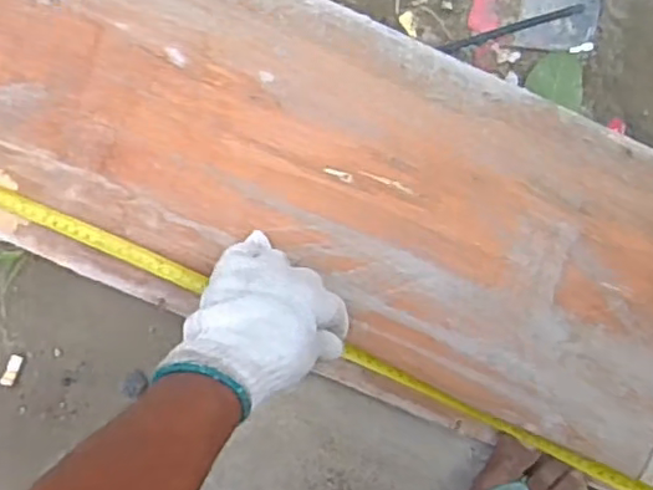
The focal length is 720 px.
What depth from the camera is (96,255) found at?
66.9 centimetres

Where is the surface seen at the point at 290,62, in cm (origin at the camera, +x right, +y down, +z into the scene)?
(-2.7, -15.7, 63.8)

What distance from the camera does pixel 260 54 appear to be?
2.104 feet

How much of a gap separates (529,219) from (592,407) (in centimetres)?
18.3

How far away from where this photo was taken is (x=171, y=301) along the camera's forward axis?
2.158 ft

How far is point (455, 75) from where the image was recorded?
2.054 ft

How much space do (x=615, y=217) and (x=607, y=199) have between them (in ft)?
0.057

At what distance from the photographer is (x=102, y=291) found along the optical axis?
693 millimetres

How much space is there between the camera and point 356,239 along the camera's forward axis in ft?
2.119

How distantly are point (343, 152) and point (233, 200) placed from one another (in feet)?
0.352

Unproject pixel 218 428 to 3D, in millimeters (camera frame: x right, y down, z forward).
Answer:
(-65, 116, 458)

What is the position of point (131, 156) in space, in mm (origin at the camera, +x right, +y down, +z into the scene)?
(-167, -77, 663)

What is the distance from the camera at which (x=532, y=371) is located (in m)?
0.630

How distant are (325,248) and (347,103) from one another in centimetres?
12.9

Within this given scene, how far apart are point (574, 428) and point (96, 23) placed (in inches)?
21.93

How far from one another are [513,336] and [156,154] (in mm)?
358

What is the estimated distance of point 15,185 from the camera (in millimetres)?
675

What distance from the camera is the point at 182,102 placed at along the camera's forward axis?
65.6 centimetres
